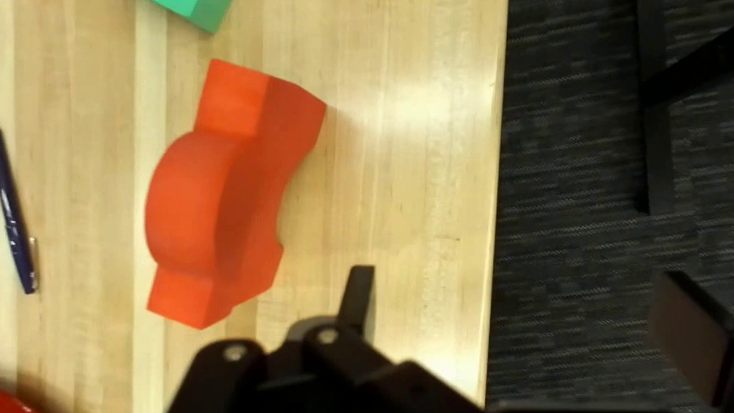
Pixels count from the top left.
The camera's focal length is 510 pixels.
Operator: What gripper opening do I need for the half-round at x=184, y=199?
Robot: 85 millimetres.
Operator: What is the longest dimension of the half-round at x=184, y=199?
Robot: 147 millimetres.
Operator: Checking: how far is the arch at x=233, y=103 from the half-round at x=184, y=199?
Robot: 59 millimetres.
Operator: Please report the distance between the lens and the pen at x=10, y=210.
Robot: 408 millimetres.
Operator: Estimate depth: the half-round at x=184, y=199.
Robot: 278 millimetres.
